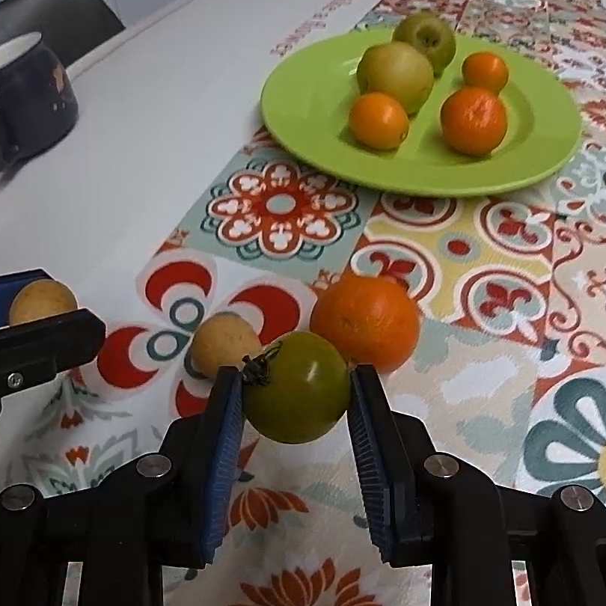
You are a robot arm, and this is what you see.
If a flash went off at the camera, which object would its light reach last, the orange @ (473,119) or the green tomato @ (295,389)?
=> the orange
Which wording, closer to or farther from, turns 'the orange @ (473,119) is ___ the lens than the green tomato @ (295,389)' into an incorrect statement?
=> closer to
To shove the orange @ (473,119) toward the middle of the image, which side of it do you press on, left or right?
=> right
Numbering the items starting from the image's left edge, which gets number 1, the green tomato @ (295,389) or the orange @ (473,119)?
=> the green tomato
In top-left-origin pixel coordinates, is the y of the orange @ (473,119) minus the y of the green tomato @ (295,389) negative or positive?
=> negative
